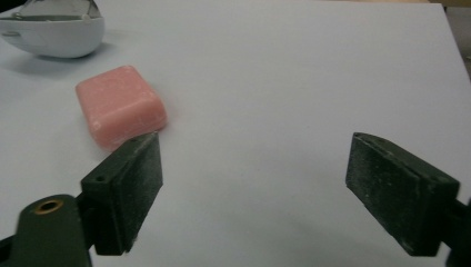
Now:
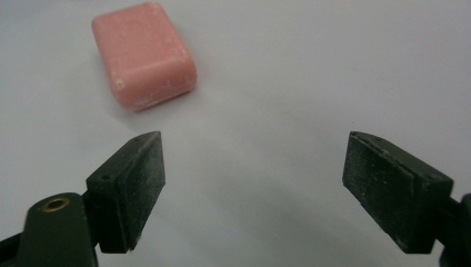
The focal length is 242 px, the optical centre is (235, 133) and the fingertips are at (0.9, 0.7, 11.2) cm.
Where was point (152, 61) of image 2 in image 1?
[125, 104]
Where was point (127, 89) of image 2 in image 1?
[103, 129]
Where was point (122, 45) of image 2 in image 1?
[100, 97]
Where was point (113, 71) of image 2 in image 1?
[91, 116]
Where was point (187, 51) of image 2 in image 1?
[154, 93]
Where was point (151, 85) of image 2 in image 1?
[125, 123]
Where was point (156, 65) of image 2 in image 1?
[128, 106]
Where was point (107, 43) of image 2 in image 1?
[87, 98]
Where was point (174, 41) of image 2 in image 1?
[143, 87]
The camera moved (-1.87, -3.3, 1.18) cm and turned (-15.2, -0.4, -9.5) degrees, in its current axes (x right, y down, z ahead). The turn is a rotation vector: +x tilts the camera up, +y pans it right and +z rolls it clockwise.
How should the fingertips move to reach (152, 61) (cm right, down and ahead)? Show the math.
In image 1: (125, 104)
Lens distortion: small
Without the rotation = (125, 104) rotated by (15.2, 0.4, 9.5) degrees = (131, 16)
Disparity in y = 16 - 61 = -45 px
Pixels from centre = 16 - 133 = -117 px
Depth = (focal length * move down - pixels from centre * move ahead) / disparity = (242 * (-3.3) - (-117) * 1.18) / (-45) = (-798.6 - (-138.06)) / (-45) = -660.54 / (-45) = 14.7 cm
Right of the camera = (x - centre x) * depth / focal length = (152 - 235) * 14.7 / 242 = -5.0 cm
Down from the camera = (y - centre y) * depth / focal length = (61 - 133) * 14.7 / 242 = -4.4 cm
Offset = (right, down, depth) - fingertips = (-5.0, -4.4, 14.7) - (0.9, 0.7, 11.2) = (-5.9, -5.1, 3.5) cm
Between the fingers? no
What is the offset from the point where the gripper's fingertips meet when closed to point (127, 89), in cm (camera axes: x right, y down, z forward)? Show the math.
In image 1: (103, 129)
Lens distortion: small
Without the rotation = (103, 129) rotated by (15.2, 0.4, 9.5) degrees = (106, 40)
Disparity in y = 40 - 89 = -49 px
Pixels from centre = 40 - 133 = -93 px
Depth = (focal length * move down - pixels from centre * move ahead) / disparity = (242 * (-3.3) - (-93) * 1.18) / (-49) = (-798.6 - (-109.74)) / (-49) = -688.86 / (-49) = 14.1 cm
Right of the camera = (x - centre x) * depth / focal length = (127 - 235) * 14.1 / 242 = -6.3 cm
Down from the camera = (y - centre y) * depth / focal length = (89 - 133) * 14.1 / 242 = -2.6 cm
Offset = (right, down, depth) - fingertips = (-6.3, -2.6, 14.1) - (0.9, 0.7, 11.2) = (-7.2, -3.3, 2.9) cm
Between the fingers? no
